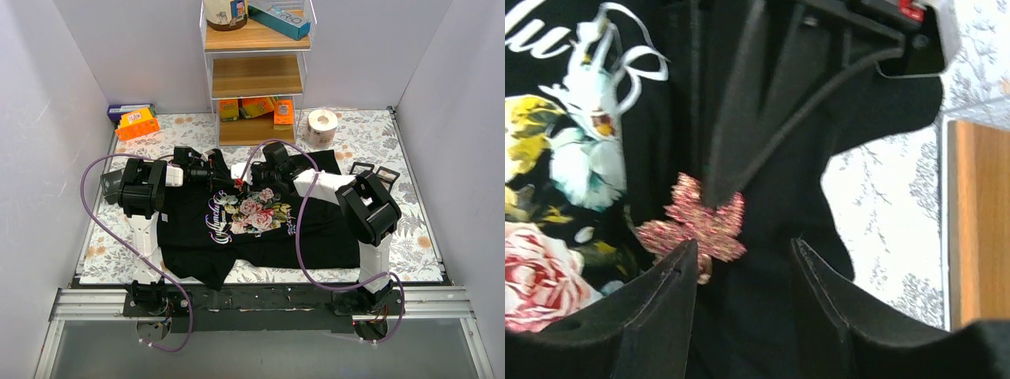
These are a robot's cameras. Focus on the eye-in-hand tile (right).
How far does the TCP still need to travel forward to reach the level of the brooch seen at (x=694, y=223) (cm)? Still 1.2 cm.
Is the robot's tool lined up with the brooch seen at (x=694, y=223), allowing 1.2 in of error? yes
